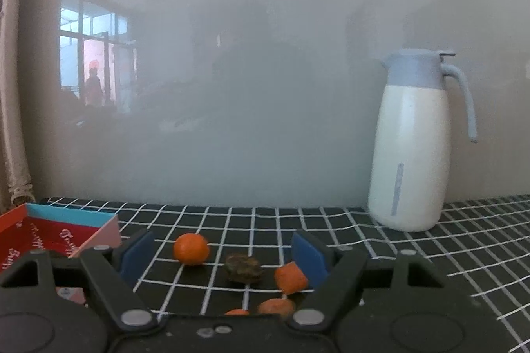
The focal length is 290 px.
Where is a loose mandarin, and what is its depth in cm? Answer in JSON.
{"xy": [190, 249], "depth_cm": 31.5}
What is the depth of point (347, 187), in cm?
48.5
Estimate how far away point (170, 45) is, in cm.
48.1
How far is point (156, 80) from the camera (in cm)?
49.8
